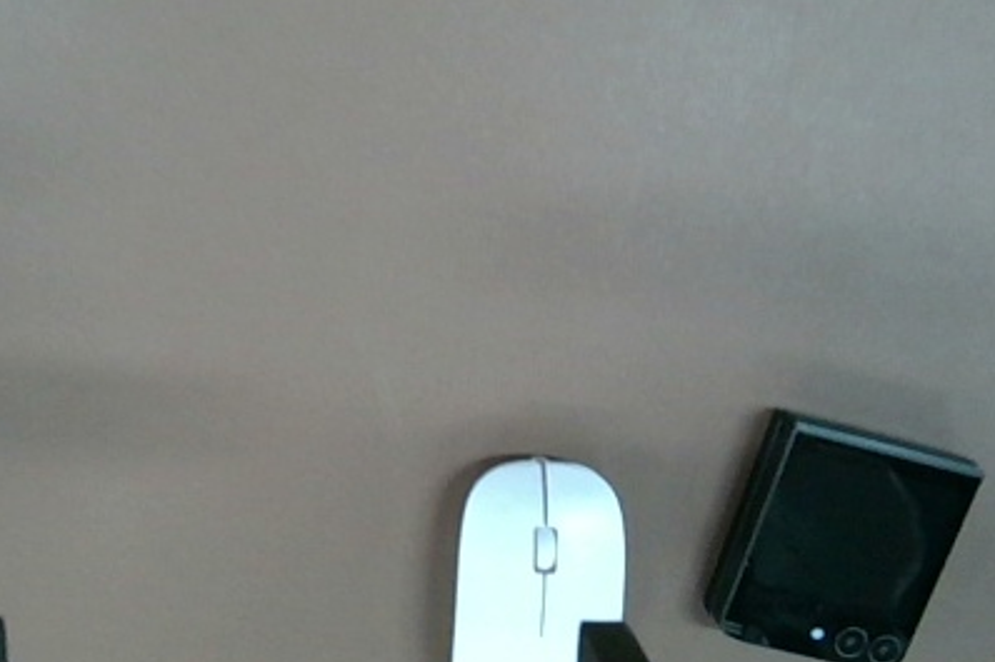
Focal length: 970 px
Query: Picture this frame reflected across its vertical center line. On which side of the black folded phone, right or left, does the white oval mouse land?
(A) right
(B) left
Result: A
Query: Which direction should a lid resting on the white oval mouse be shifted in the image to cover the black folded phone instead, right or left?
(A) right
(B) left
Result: A
